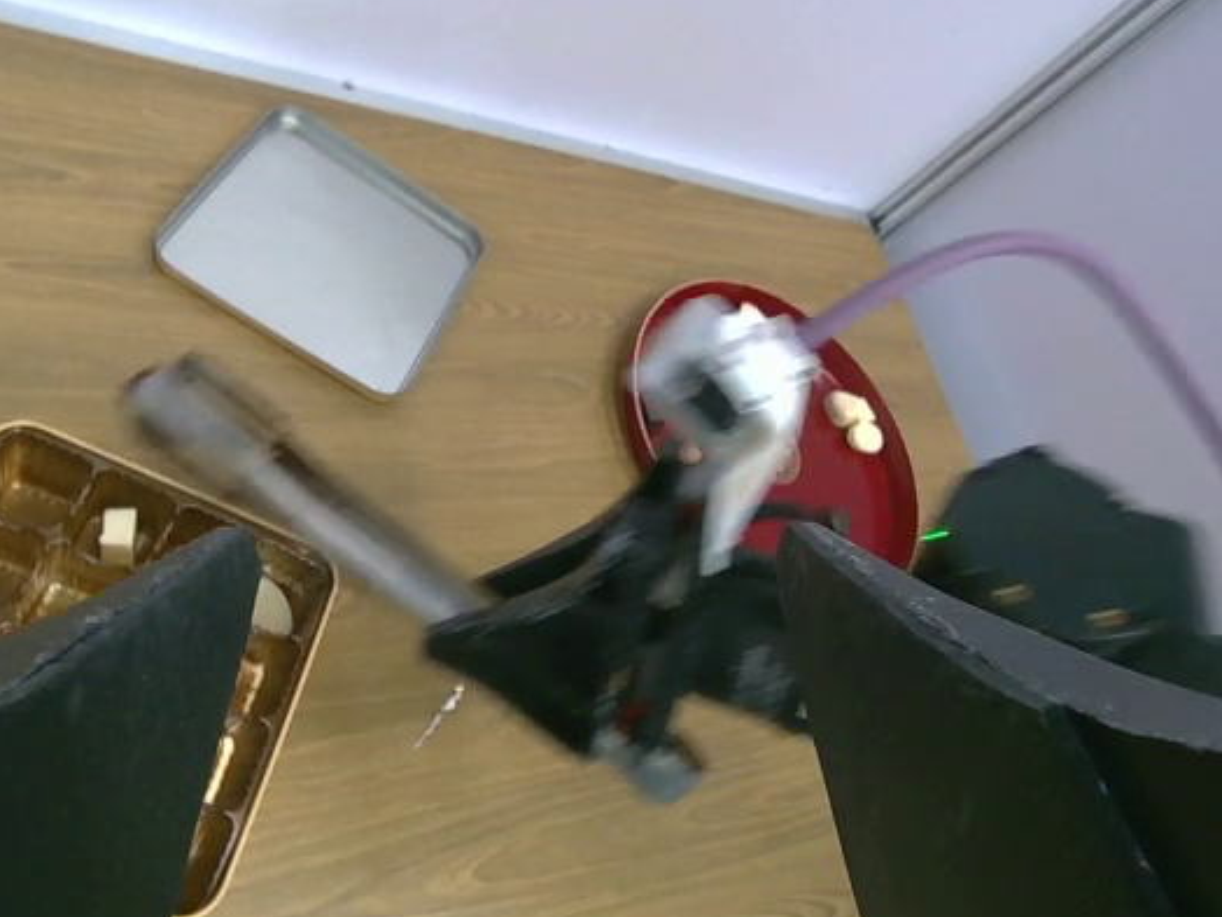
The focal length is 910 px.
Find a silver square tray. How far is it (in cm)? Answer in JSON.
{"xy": [306, 236], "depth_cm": 63.4}
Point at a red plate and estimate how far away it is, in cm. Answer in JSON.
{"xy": [833, 477], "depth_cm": 78.6}
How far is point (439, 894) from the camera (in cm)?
48.1
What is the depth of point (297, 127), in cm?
67.0
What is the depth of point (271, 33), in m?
0.686
